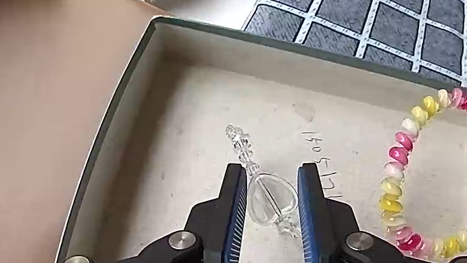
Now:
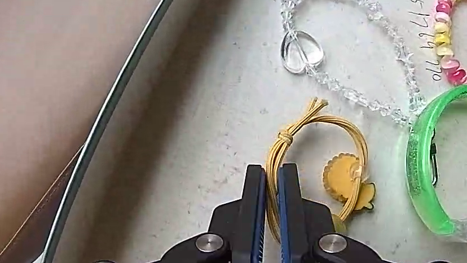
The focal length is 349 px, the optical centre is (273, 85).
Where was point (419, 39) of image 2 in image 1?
hidden
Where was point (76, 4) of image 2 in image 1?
[29, 154]
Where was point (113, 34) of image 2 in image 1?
[64, 184]
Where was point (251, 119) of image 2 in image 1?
out of view
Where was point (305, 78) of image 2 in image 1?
out of view
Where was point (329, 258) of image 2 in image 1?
on the gripper
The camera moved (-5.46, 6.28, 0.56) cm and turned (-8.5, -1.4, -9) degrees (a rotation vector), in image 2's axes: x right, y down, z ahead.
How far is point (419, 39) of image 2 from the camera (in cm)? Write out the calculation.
Same point in image 1: hidden, so can't triangulate
Depth by eye ≈ 16.9 cm
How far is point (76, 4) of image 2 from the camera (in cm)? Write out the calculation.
Same point in image 1: (29, 154)
Lens distortion: too large to triangulate
Depth by eye ≈ 28.1 cm
